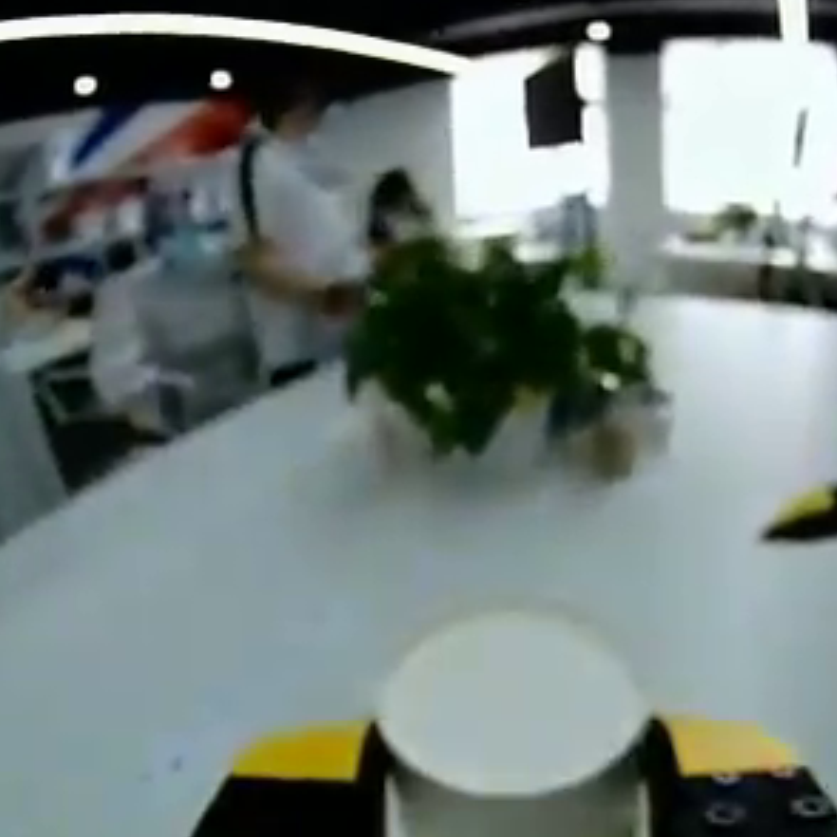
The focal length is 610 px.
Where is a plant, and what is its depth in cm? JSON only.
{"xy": [459, 340], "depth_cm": 65.5}
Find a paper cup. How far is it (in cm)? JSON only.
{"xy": [511, 724], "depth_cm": 9.6}
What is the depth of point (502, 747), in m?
0.091
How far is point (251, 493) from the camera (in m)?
0.800
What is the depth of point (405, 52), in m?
4.347
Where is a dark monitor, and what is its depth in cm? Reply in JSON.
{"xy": [556, 106], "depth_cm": 187.0}
